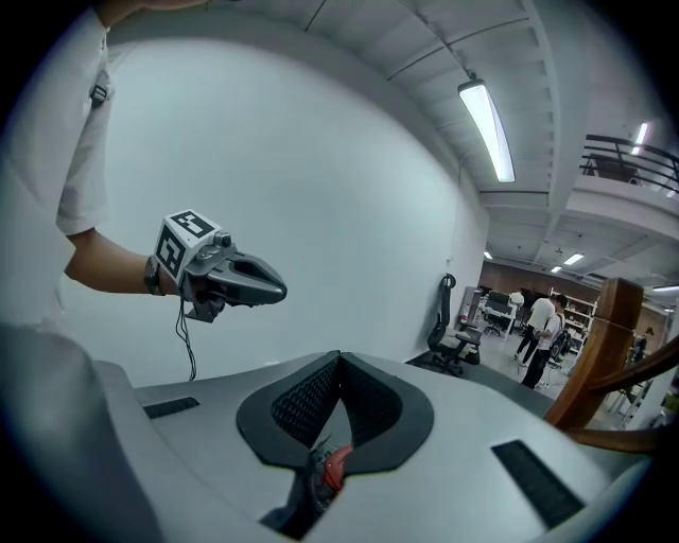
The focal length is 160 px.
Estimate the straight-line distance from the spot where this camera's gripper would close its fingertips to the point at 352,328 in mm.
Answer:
998

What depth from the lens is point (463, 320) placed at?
1.587 meters

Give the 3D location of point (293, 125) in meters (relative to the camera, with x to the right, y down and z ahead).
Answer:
(-0.227, -0.688, 0.582)

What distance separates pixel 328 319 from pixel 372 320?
38.0 centimetres

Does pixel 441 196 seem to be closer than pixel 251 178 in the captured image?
No

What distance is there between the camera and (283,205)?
663 millimetres

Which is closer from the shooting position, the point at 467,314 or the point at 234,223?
the point at 234,223

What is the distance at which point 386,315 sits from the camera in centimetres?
120.5

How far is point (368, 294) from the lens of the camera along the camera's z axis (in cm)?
105.1

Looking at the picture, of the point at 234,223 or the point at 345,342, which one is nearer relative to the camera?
the point at 234,223

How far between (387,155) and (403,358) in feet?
6.159

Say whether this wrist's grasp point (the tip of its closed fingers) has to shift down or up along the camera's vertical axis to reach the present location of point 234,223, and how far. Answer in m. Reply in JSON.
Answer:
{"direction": "up", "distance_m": 0.253}

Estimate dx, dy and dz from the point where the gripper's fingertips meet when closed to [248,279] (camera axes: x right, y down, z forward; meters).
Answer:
(-0.111, -0.043, 0.080)

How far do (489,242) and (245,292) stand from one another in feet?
20.587

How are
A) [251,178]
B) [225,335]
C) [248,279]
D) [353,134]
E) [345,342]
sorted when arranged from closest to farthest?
[248,279], [251,178], [225,335], [353,134], [345,342]

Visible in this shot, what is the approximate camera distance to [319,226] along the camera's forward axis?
775mm

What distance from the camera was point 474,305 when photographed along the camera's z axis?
229.1cm

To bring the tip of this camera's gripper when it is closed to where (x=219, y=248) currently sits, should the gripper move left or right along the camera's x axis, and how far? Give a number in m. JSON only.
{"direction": "left", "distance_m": 0.160}

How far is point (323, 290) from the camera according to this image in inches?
34.03

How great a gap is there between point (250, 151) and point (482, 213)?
3.221m

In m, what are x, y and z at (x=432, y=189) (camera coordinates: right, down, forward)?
(0.791, -0.721, 1.201)

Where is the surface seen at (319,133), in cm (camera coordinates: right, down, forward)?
(-10.9, -69.7, 65.3)

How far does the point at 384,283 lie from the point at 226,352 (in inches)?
40.90

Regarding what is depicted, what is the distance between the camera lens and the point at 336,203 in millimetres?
792

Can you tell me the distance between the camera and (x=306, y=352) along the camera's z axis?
893 mm

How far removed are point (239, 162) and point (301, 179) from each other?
11.21 inches

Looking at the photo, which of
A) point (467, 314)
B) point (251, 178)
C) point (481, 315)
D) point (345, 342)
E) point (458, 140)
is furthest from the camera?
point (481, 315)
